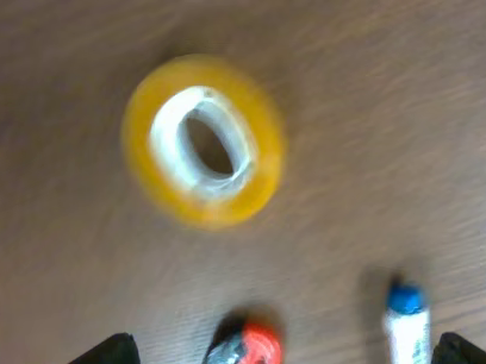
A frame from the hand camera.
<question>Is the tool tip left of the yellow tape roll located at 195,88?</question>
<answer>no</answer>
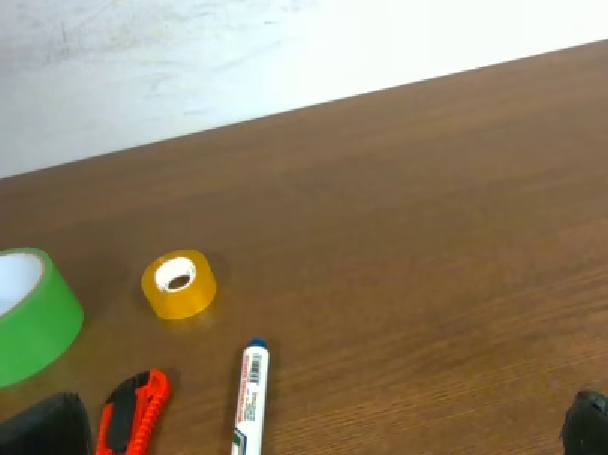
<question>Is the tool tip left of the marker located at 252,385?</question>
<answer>no</answer>
